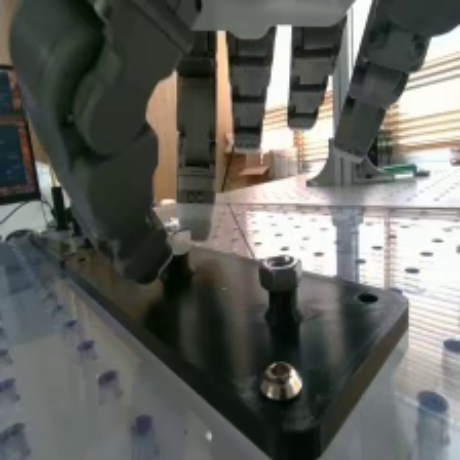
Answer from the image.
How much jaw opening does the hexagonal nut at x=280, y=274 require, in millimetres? 13 mm
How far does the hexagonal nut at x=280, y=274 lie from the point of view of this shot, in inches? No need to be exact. 3 in
